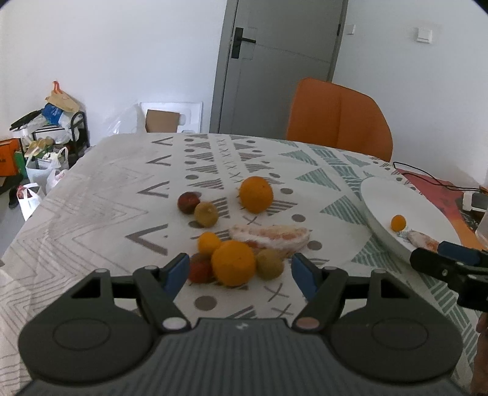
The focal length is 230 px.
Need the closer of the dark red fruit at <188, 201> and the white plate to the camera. The dark red fruit
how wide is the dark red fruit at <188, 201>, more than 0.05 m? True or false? False
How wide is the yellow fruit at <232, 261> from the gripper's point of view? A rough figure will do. Approx. 0.04 m
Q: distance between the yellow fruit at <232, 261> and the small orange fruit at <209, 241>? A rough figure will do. Approx. 0.04 m
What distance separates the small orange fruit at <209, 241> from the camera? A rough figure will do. Approx. 0.20 m
